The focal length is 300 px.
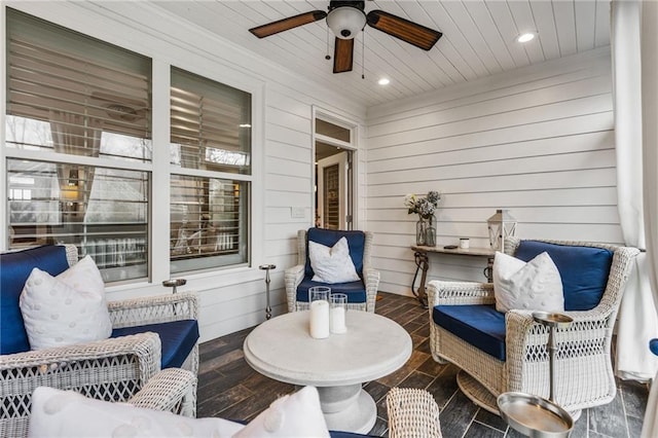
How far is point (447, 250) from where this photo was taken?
3.48 m

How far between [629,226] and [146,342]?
285cm

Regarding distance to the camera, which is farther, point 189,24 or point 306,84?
point 306,84

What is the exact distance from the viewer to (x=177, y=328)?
69.9 inches

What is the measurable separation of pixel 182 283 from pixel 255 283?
102 centimetres

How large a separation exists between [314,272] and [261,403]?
54.1 inches

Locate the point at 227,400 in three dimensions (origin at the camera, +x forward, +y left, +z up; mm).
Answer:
(1884, 629, -1127)

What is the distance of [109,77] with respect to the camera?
2.29 metres

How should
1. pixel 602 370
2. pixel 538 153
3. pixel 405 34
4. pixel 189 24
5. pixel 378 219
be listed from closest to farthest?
1. pixel 602 370
2. pixel 405 34
3. pixel 189 24
4. pixel 538 153
5. pixel 378 219

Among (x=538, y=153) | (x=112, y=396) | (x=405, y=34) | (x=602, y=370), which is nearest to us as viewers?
(x=112, y=396)

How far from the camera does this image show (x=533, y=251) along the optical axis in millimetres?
2156

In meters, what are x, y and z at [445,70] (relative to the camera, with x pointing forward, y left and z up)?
(3.47, -1.33, 1.70)

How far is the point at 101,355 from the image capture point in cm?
122

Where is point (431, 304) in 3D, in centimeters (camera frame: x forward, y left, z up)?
(221, -75, -63)

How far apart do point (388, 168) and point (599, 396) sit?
132 inches

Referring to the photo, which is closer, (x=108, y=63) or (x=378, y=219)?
(x=108, y=63)

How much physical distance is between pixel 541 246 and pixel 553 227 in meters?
1.34

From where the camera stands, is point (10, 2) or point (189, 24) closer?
point (10, 2)

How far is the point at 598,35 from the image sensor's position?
2.75m

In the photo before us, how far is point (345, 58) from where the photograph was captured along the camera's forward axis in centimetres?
255

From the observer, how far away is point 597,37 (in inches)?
110

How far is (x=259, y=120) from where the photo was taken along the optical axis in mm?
3215

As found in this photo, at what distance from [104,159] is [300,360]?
207 centimetres
